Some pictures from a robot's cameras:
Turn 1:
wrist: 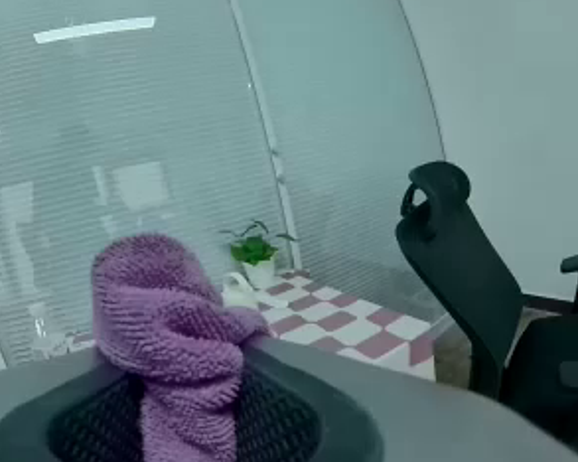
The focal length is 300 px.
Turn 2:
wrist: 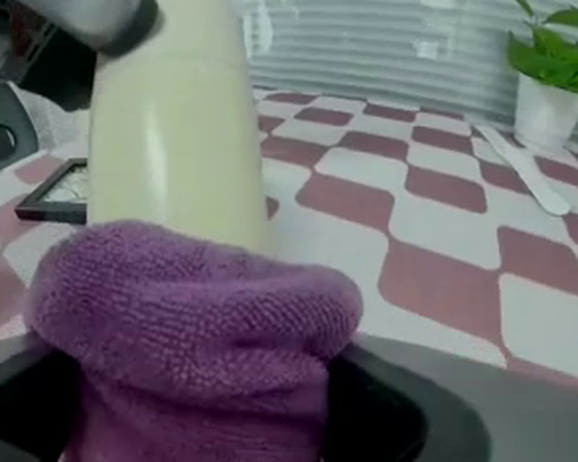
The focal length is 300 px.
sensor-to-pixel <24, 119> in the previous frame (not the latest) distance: 64.0 cm
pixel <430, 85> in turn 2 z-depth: 51.6 cm
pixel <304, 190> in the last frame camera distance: 29.1 cm
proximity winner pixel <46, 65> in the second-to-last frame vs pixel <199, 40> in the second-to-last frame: pixel <46, 65> in the second-to-last frame
